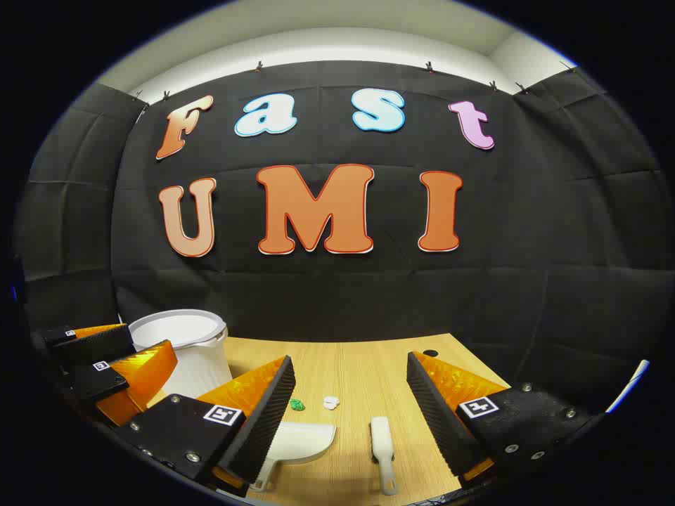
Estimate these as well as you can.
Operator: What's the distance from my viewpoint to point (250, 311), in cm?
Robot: 74.2
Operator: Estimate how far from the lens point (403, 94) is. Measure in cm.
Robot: 63.6
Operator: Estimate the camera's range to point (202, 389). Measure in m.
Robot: 0.304
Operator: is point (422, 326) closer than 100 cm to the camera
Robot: Yes.
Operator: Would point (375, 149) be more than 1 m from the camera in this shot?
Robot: No.
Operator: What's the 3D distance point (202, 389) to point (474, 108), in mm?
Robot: 1373
